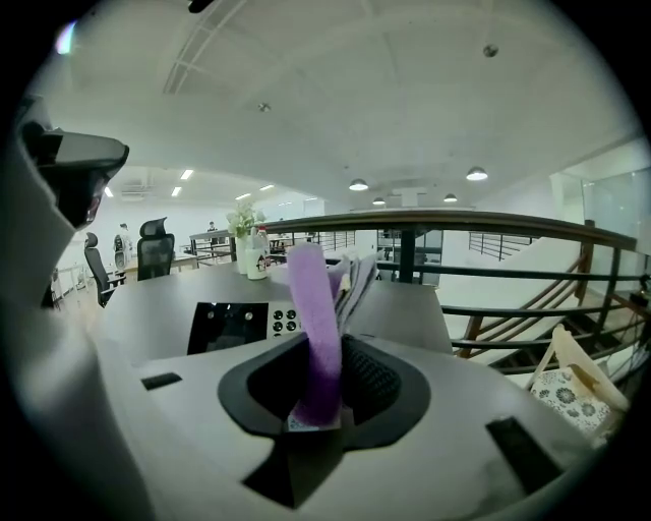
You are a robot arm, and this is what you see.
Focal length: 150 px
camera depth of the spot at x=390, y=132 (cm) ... 293.4
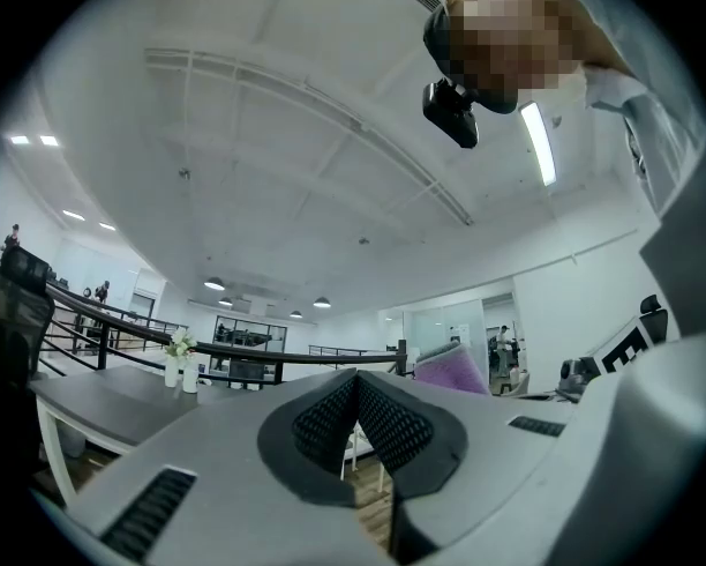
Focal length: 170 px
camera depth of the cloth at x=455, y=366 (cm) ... 13.9
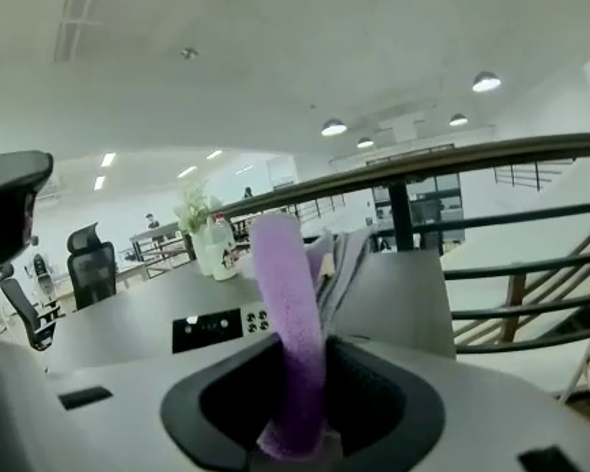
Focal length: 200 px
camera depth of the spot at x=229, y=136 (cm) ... 361.1
